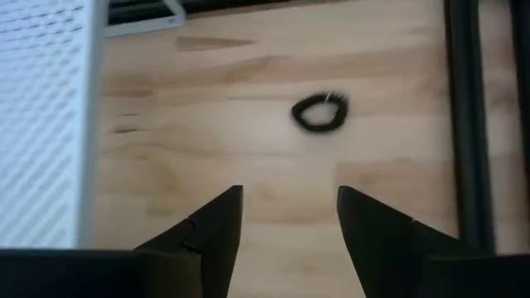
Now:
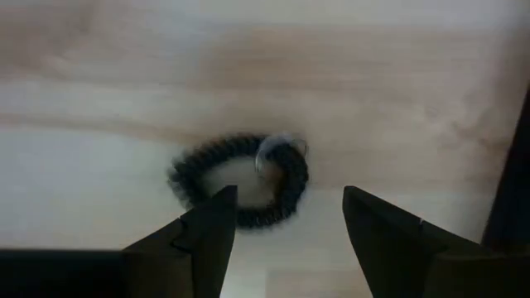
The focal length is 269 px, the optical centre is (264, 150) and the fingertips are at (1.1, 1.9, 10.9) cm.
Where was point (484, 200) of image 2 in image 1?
[446, 119]
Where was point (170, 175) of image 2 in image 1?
[289, 113]
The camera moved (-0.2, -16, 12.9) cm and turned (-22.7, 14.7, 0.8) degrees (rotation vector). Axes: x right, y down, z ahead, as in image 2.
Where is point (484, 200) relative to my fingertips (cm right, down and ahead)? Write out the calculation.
In image 1: (446, 119)
Lens distortion: small
Corrected for the turn = (446, 119) rotated by (22.7, -14.7, -0.8) degrees = (373, 9)
Parallax in y = 9 − 200 = -191 px
Pixels from centre = 9 − 150 = -141 px
Depth = (focal length × move down − pixels from centre × move ahead) ÷ parallax = (269 × (-16) − (-141) × 12.9) ÷ (-191) = (-4304 − (-1818.9)) ÷ (-191) = -2485.1 ÷ (-191) = 13.0 cm
Right of the camera ≈ 10.8 cm
Down from the camera ≈ 2.5 cm
Offset = (right, down, depth) − fingertips = (10.8, 2.5, 13.0) − (1.1, 1.9, 10.9) = (9.7, 0.6, 2.1) cm
Between the fingers? no
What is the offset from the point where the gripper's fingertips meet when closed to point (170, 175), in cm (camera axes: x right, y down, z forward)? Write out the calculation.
In image 1: (289, 113)
Lens distortion: small
Corrected for the turn = (289, 113) rotated by (22.7, -14.7, -0.8) degrees = (216, -10)
Parallax in y = -10 − 175 = -185 px
Pixels from centre = -10 − 150 = -160 px
Depth = (focal length × move down − pixels from centre × move ahead) ÷ parallax = (269 × (-16) − (-160) × 12.9) ÷ (-185) = (-4304 − (-2064)) ÷ (-185) = -2240 ÷ (-185) = 12.1 cm
Right of the camera = (x − centre x) × depth ÷ focal length = (170 − 264) × 12.1 ÷ 269 = -4.2 cm
Down from the camera = (y − centre y) × depth ÷ focal length = (175 − 150) × 12.1 ÷ 269 = 1.1 cm
Offset = (right, down, depth) − fingertips = (-4.2, 1.1, 12.1) − (1.1, 1.9, 10.9) = (-5.3, -0.8, 1.2) cm
Between the fingers? no
